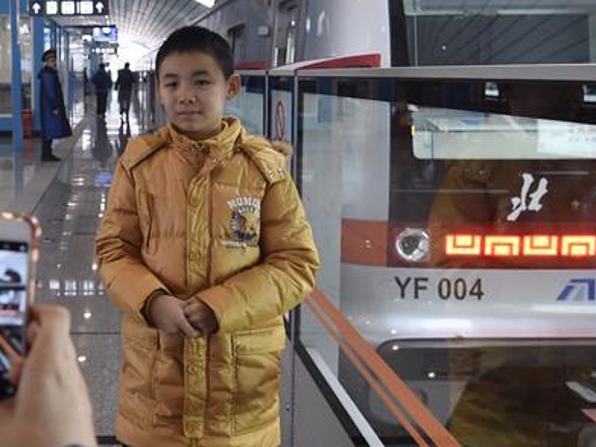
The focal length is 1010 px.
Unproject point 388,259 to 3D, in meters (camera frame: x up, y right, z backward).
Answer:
(-0.13, 0.31, -3.63)

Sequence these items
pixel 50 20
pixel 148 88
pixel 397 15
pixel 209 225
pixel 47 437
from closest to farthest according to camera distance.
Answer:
pixel 47 437, pixel 209 225, pixel 397 15, pixel 148 88, pixel 50 20

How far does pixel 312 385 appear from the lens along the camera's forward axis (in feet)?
11.0

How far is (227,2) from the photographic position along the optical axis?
11083mm

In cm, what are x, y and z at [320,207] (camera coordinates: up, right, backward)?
(6, 8, -378)

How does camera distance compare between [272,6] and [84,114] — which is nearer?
[272,6]

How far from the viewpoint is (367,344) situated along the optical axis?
317cm

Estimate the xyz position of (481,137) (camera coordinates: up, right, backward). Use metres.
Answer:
(0.21, 0.44, -2.58)

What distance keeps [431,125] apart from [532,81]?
1.19m

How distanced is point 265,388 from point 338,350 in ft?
3.00

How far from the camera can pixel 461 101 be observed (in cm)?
213

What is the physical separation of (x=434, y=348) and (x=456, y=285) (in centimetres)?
31

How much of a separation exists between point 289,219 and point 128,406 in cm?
61

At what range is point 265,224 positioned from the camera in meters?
2.48

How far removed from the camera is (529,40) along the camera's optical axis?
16.6ft

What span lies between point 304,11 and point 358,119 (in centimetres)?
300

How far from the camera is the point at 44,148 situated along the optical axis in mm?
16121

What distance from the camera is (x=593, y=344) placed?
8.26 ft

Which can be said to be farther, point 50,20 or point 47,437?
point 50,20

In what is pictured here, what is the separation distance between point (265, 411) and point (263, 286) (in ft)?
1.11

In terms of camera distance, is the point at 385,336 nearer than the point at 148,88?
Yes

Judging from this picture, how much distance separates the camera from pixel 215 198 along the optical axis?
2386 mm

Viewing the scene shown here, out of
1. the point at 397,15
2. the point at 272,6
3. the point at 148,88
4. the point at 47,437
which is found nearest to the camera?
the point at 47,437
